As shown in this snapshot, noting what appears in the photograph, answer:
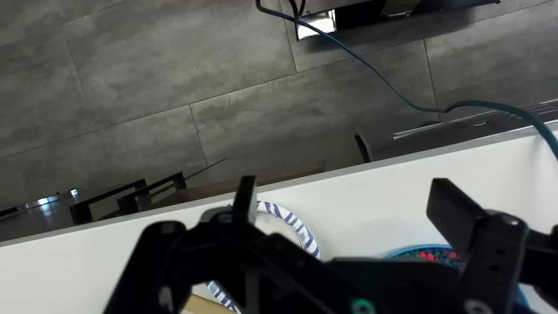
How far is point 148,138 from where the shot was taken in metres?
1.36

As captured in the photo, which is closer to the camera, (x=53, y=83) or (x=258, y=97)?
(x=258, y=97)

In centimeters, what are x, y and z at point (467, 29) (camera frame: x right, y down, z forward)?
(66.2, -45.8, 113.7)

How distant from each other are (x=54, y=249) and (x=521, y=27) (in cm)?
145.3

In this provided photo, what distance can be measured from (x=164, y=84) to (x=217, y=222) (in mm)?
1320

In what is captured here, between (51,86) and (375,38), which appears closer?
(375,38)

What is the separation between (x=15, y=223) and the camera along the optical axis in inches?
47.32

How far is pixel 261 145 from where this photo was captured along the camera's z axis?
1282mm

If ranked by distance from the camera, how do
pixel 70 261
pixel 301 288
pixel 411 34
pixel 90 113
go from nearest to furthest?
pixel 301 288 < pixel 70 261 < pixel 411 34 < pixel 90 113

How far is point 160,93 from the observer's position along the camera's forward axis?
1319mm

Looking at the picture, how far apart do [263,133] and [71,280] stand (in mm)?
878

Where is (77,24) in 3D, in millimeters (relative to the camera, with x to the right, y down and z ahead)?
(-843, -556, 1327)

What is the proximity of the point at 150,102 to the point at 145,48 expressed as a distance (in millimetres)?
214

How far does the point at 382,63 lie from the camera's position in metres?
1.20

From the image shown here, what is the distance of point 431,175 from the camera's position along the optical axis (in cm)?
36.1

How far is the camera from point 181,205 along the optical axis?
44.3 centimetres

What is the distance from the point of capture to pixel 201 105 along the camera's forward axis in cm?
129.8

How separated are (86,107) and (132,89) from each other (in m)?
0.24

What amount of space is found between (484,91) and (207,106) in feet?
3.43

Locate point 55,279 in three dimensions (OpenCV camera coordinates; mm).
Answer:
(-341, 183, 484)

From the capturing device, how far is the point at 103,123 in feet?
4.55

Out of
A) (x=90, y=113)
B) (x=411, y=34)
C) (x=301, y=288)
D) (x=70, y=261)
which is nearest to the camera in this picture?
(x=301, y=288)
